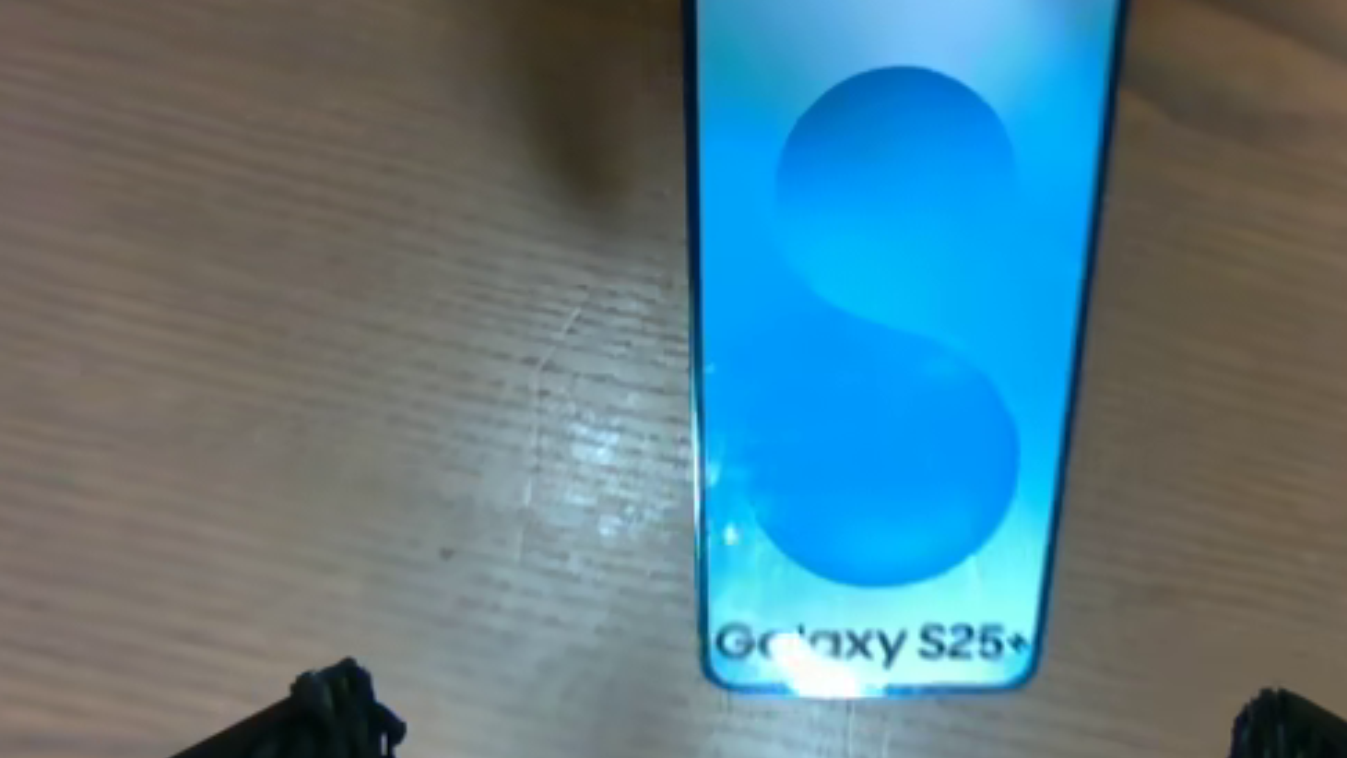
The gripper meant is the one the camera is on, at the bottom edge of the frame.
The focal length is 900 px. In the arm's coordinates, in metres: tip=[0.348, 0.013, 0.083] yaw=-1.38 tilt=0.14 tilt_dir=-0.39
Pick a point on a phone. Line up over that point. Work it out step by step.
Phone: pixel (905, 45)
Going straight down, the gripper lands at: (768, 446)
Error right in the image ~ 0.023 m
Error up in the image ~ 0.074 m
Image right, in the arm's axes = (cos(yaw), sin(yaw)) = (cos(-1.38), sin(-1.38)) = (0.190, -0.982)
Image up, in the arm's axes = (-sin(yaw), cos(yaw)) = (0.982, 0.190)
Move = error right * image right + error up * image up = 0.023 * (0.190, -0.982) + 0.074 * (0.982, 0.190) = (0.077, -0.009) m
New position = tip + move = (0.348, 0.013) + (0.077, -0.009) = (0.425, 0.004) m
Distance to move = sqrt(0.077**2 + (-0.009)**2) = 0.078 m
Lined up to begin with (within 0.02 m)? 0.078 >= 0.02, so no
